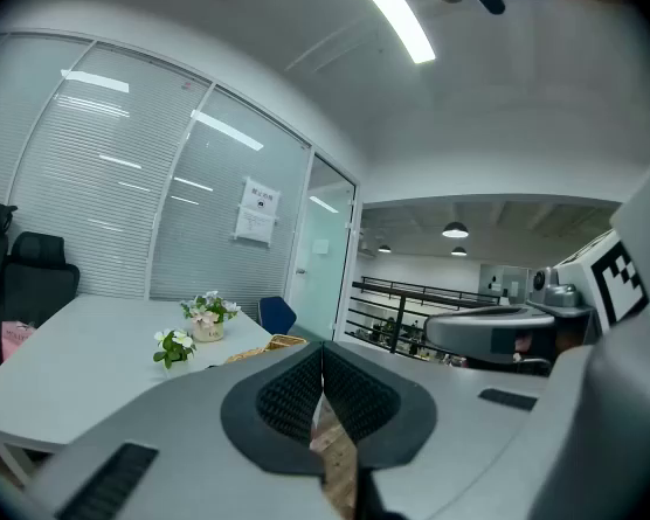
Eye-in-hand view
the point at [448, 171] observed depth: 1.72 metres
the point at [200, 223] z-depth: 1.00 metres
the point at [451, 210] or the point at [327, 95] farther away: the point at [451, 210]
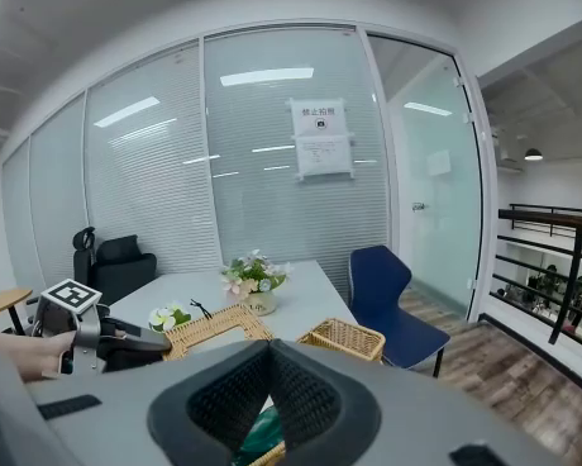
the point at [189, 239] observed depth: 1.06 metres
the point at [404, 236] z-depth: 2.17 metres
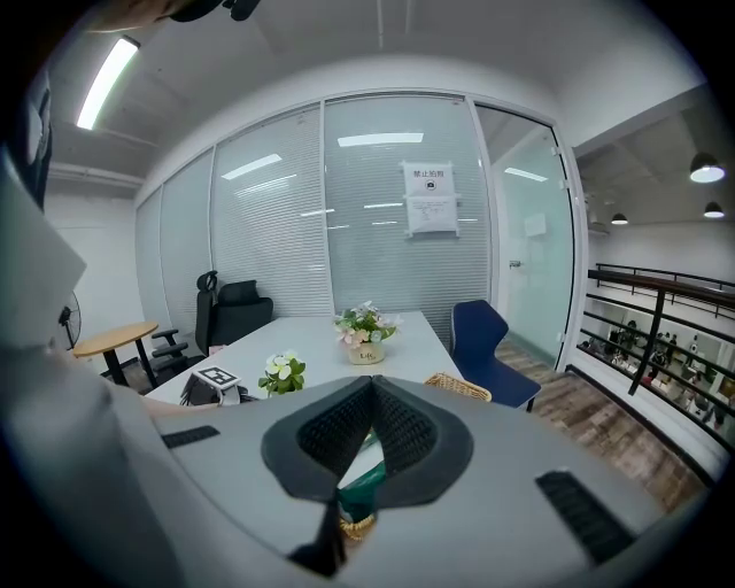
the point at [364, 131] observed depth: 0.94 metres
the point at [462, 184] z-depth: 0.94 metres
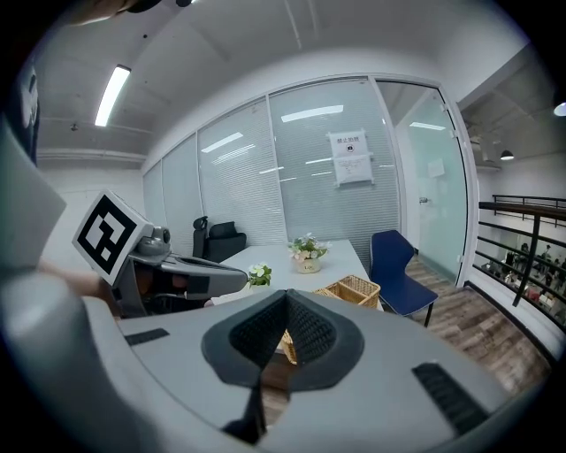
the point at [309, 244] observed depth: 0.65 metres
the point at [217, 143] z-depth: 1.39 metres
